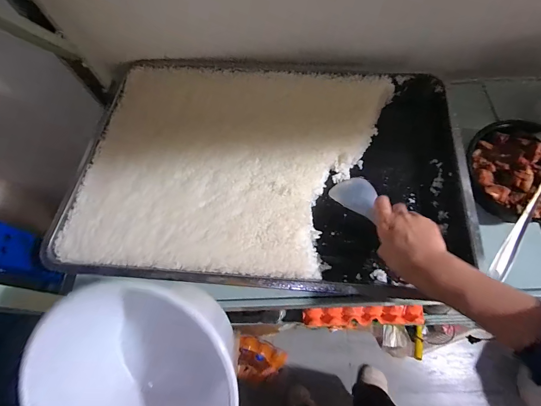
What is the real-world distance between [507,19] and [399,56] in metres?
0.190

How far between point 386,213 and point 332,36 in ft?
1.385

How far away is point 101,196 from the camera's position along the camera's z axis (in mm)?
490

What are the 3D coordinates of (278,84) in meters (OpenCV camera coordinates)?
(0.016, -0.214, 0.534)

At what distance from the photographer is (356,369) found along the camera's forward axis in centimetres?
130.6

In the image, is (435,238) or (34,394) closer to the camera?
(34,394)

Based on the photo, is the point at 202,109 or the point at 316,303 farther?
the point at 202,109

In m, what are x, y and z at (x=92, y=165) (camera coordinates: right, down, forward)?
(-0.278, -0.061, 0.509)

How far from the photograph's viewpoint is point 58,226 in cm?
47.5

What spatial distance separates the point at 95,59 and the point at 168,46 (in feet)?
0.442

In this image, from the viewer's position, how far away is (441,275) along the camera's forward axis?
30.3 centimetres

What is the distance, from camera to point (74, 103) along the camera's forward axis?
1.106 m

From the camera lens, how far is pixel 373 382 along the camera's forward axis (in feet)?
4.036

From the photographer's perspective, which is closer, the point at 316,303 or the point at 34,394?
the point at 34,394

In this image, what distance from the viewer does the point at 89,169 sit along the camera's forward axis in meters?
0.506

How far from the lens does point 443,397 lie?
1246mm

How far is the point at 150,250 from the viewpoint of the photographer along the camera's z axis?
1.459 ft

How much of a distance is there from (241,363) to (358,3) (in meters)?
1.239

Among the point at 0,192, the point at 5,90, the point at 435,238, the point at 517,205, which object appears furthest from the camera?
the point at 0,192

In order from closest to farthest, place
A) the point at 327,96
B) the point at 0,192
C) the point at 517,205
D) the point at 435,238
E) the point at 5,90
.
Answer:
the point at 435,238 → the point at 517,205 → the point at 327,96 → the point at 5,90 → the point at 0,192

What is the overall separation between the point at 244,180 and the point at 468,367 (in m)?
1.371

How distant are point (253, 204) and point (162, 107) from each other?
0.252m

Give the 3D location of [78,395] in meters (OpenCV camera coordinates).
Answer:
(-0.162, 0.164, 0.288)
